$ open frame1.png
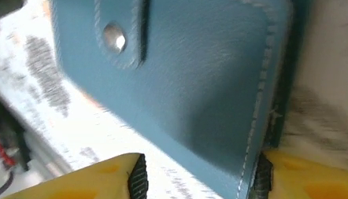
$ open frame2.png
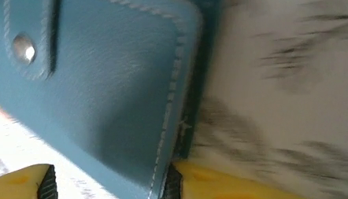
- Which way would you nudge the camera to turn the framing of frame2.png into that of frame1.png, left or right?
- Left.
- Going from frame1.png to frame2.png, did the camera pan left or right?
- Right.
